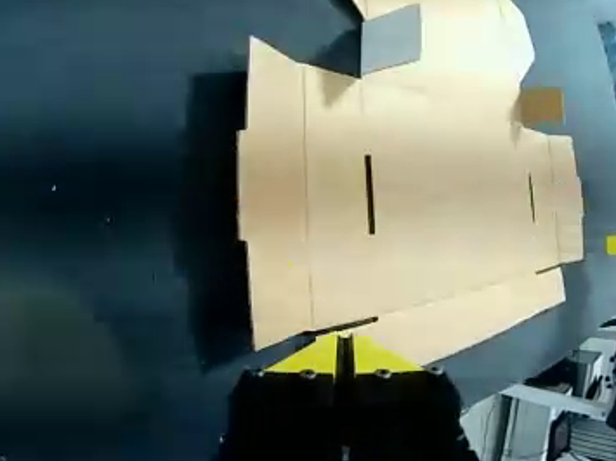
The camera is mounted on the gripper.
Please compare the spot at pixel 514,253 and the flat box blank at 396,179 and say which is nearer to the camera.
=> The flat box blank at 396,179.
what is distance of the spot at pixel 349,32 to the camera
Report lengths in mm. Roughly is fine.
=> Its depth is about 198 millimetres.
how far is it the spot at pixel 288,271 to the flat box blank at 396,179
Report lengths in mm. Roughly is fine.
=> It's about 89 millimetres.
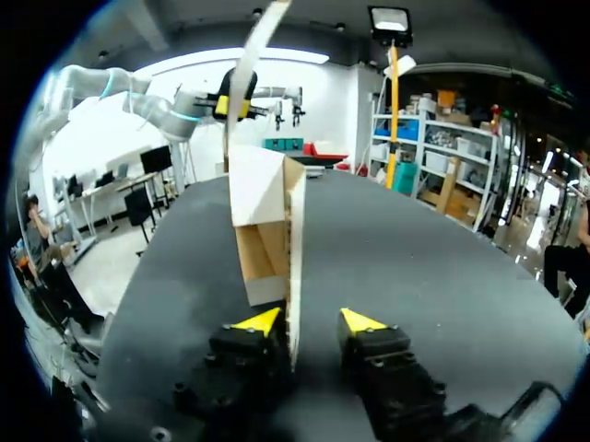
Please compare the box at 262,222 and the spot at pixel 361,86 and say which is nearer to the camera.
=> The box at 262,222.
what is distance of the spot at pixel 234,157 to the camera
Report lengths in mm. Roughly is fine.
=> Its depth is about 109 millimetres.
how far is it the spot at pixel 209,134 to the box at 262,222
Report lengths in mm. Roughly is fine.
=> It's about 3112 millimetres.
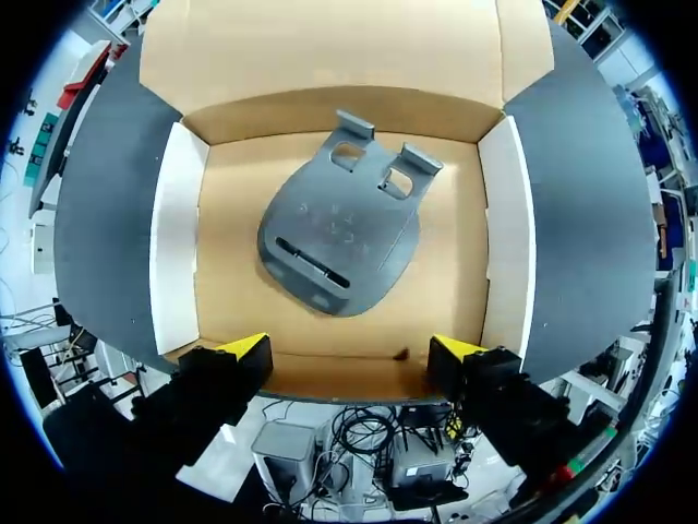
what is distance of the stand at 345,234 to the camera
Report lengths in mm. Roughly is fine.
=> Its depth is about 105 millimetres.
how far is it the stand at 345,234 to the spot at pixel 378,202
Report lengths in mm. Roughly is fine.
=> It's about 22 millimetres.
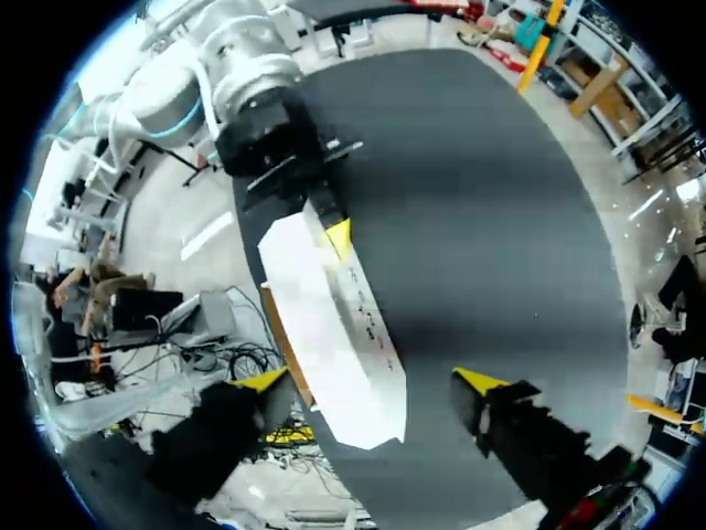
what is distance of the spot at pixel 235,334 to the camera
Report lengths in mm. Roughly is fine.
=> Its depth is about 1061 millimetres.
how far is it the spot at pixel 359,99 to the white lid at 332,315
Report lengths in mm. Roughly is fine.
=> It's about 456 millimetres.
